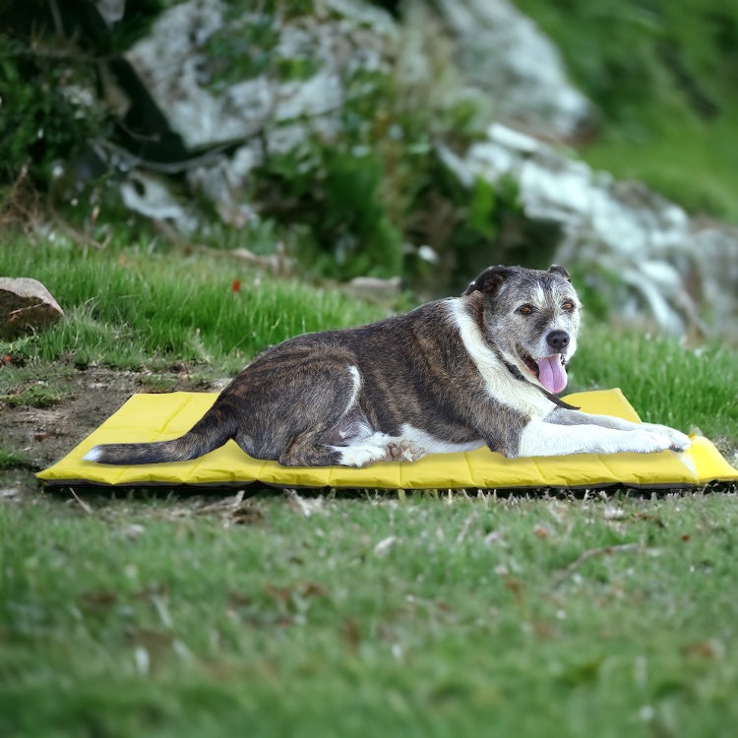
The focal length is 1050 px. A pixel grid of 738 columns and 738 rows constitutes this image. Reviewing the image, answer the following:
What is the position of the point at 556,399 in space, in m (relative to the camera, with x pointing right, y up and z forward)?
(0.99, -0.16, 5.55)

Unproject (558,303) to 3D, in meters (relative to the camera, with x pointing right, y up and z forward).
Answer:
(0.94, 0.32, 5.19)

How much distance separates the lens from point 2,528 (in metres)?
4.26

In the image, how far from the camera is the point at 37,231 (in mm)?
8633

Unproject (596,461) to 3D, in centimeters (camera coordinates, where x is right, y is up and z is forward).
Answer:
(112, -46, 517)

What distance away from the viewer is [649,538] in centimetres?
438

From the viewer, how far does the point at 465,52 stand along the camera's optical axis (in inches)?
565

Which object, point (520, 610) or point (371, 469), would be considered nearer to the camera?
point (520, 610)

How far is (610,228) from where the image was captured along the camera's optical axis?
12320mm

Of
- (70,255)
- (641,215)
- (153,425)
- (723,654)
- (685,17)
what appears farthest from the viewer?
(685,17)

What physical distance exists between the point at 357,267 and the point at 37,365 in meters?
4.22

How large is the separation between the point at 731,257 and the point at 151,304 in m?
8.08

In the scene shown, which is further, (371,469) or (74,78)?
(74,78)

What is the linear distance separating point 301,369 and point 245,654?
7.32ft

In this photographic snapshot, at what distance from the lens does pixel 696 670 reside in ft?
10.0

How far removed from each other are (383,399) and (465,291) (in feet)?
2.48

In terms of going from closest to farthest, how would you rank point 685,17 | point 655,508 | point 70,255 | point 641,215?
point 655,508
point 70,255
point 641,215
point 685,17

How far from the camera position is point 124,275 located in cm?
776

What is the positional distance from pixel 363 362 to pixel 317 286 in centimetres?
436

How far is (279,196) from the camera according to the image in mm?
10500

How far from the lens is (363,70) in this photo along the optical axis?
423 inches

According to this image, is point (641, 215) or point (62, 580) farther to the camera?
point (641, 215)

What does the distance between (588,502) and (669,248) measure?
8.46 m
